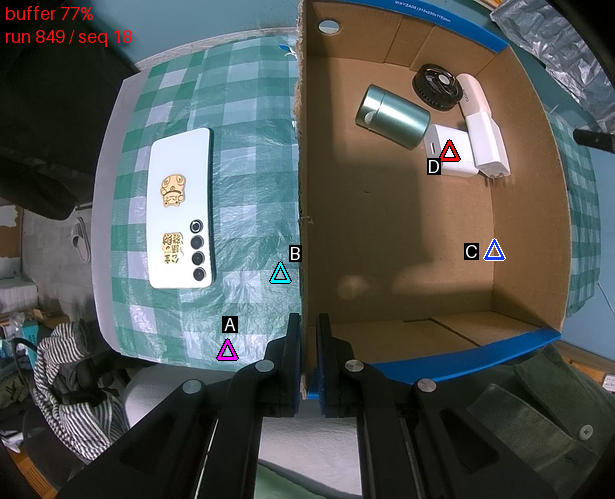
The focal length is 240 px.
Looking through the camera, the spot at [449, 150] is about 17.8 centimeters away.
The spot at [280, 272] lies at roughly 21.0 centimeters from the camera.
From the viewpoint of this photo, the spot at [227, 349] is 21.1 centimeters away.
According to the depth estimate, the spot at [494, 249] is 20.9 centimeters from the camera.
